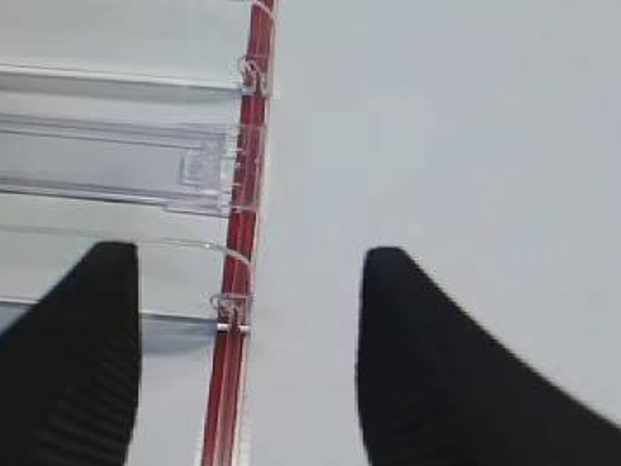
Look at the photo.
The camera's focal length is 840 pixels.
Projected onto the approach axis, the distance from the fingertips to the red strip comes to 139mm.
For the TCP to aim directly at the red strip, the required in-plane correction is 9mm to the left and 115mm down.
